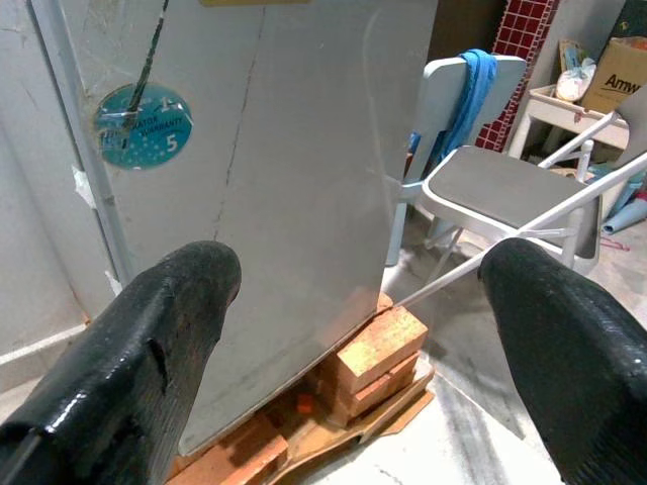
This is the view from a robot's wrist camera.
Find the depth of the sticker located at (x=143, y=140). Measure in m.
Maybe 0.315 metres.
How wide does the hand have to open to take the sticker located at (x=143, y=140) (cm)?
Somewhere near 7.3 centimetres.
